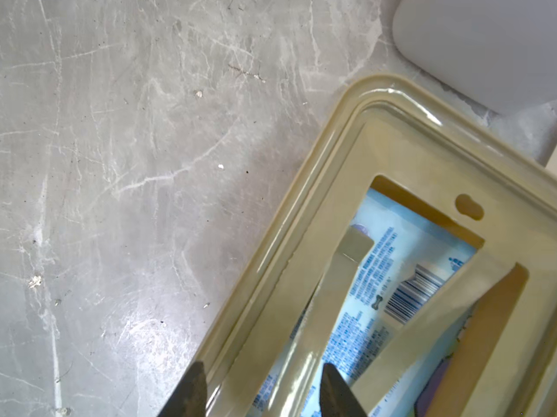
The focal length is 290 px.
To land the fingertips on the blue tissue pack at pixel (x=386, y=273), translate the gripper 6 cm to the right, 0 cm up and 5 cm forward.
